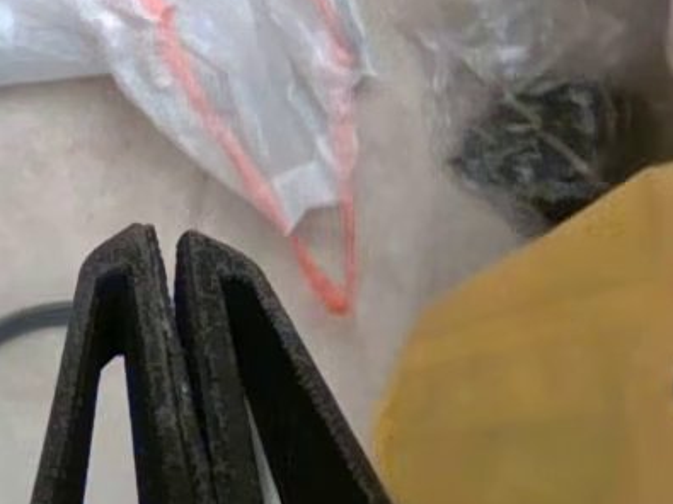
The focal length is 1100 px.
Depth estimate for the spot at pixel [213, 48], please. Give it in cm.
75.7
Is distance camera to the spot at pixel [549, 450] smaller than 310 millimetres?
No.
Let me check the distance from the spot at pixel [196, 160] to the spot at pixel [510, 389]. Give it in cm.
29.1
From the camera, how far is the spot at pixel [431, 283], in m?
0.858
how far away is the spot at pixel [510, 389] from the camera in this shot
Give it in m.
0.693
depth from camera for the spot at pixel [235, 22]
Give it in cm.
76.9
